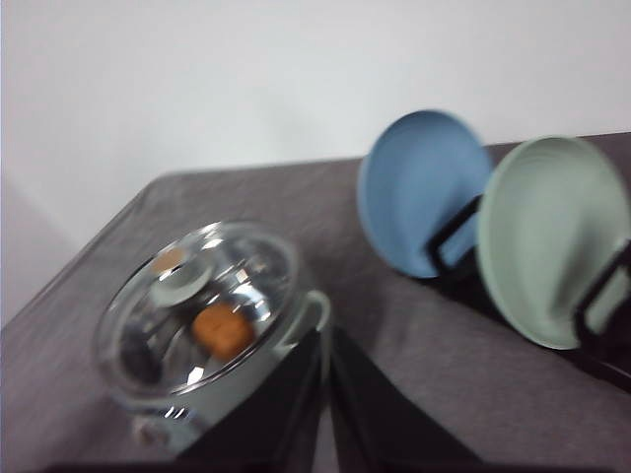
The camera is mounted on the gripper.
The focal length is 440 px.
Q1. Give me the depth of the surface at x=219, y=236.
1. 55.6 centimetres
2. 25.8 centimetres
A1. 1

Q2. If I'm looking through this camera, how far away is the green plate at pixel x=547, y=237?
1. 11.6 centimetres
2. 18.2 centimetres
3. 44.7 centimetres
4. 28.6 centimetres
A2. 3

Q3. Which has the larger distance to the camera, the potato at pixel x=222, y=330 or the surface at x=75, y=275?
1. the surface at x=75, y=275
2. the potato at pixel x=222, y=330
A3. 1

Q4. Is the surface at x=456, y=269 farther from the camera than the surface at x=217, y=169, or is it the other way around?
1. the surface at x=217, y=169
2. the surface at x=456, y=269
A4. 1

